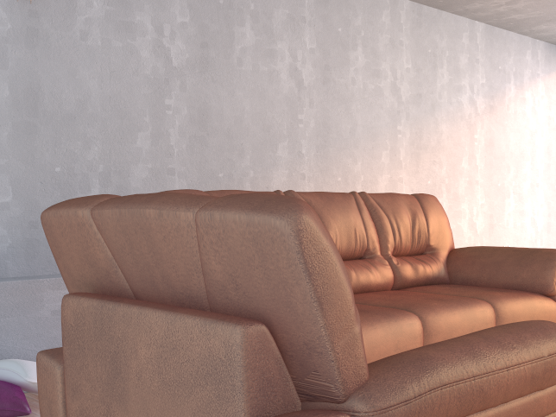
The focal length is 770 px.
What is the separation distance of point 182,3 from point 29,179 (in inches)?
54.5

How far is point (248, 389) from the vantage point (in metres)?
1.27

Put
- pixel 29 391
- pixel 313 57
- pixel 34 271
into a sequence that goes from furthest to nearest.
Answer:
pixel 313 57, pixel 34 271, pixel 29 391

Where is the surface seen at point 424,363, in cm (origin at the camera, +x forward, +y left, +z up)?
(139, -27, -28)

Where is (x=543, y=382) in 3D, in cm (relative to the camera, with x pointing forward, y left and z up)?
(163, -57, -37)

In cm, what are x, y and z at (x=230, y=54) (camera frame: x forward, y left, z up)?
(470, 29, 94)

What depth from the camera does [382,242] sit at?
13.4 ft

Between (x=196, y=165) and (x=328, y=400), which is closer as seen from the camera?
(x=328, y=400)

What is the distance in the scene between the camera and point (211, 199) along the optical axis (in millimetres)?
1385

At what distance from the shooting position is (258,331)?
4.23 ft

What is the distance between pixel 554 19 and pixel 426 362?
18.9ft

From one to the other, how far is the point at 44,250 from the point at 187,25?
1.55 m

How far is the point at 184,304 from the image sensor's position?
150 centimetres

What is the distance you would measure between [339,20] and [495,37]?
2047mm

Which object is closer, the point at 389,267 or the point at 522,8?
the point at 389,267

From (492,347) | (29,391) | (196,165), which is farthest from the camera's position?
(196,165)

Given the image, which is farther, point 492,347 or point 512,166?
point 512,166

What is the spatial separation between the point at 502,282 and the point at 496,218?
9.08 feet

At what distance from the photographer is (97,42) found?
410 cm

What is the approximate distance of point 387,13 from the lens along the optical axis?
5.71 m

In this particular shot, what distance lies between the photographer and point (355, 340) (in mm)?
1284

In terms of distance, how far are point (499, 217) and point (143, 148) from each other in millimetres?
3729

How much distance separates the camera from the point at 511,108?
6921mm
